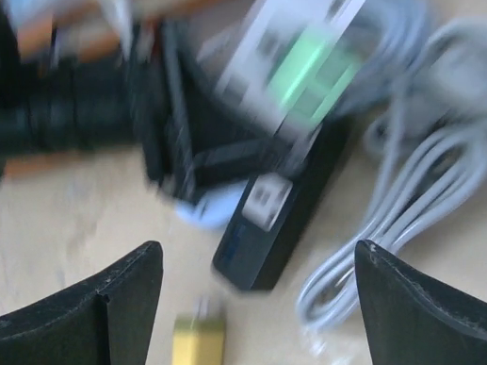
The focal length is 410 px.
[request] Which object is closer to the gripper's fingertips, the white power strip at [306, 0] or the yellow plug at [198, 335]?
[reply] white power strip
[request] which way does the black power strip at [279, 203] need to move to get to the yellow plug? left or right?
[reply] left
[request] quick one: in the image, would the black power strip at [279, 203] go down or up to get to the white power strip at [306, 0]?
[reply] up
